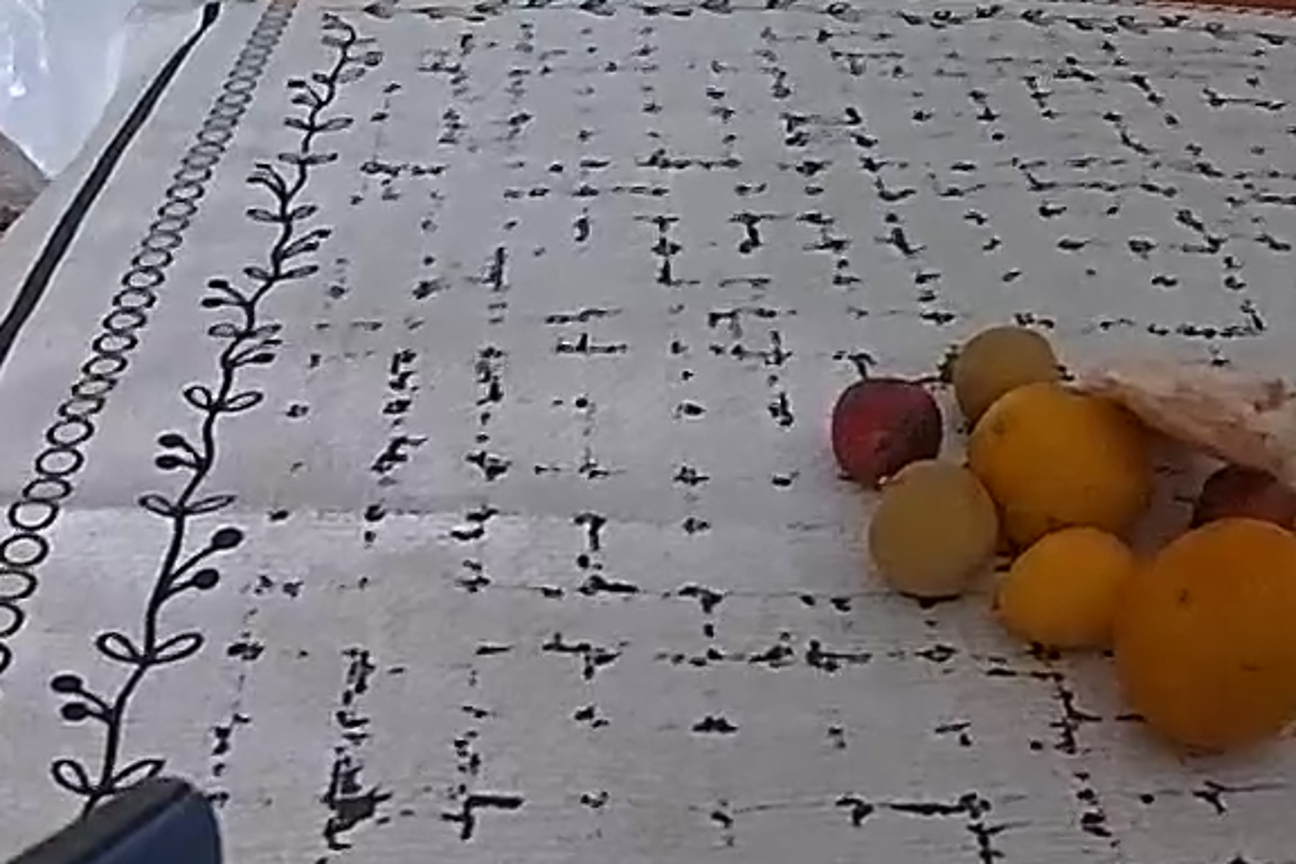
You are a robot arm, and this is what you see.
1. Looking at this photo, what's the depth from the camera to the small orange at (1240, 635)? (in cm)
Approximately 28.8 cm.
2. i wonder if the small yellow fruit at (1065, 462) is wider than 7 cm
no
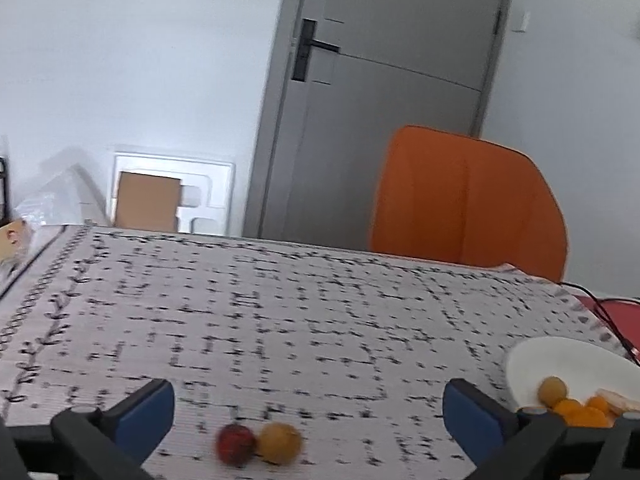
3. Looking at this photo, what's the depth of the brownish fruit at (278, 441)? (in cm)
Approximately 25.8 cm.
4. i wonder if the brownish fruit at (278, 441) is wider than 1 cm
yes
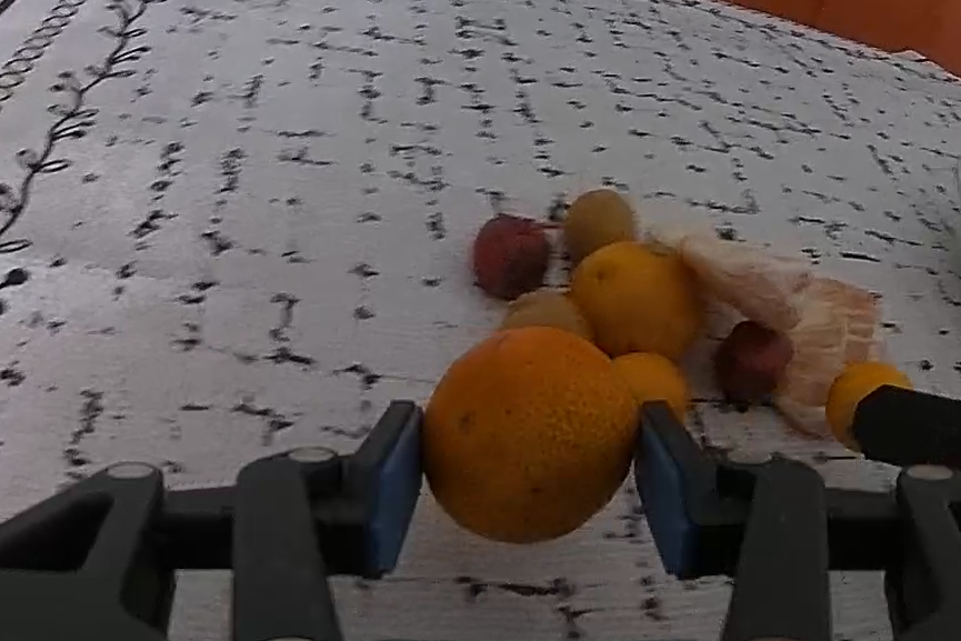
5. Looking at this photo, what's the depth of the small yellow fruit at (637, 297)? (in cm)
Approximately 21.9 cm.
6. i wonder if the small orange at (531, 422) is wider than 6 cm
no
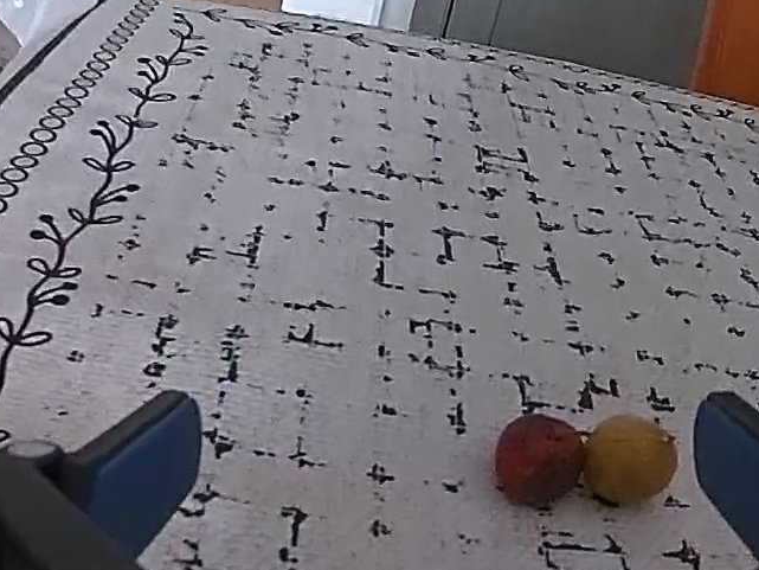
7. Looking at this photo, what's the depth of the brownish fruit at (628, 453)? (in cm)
Approximately 23.1 cm.
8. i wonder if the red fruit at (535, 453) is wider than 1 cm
yes
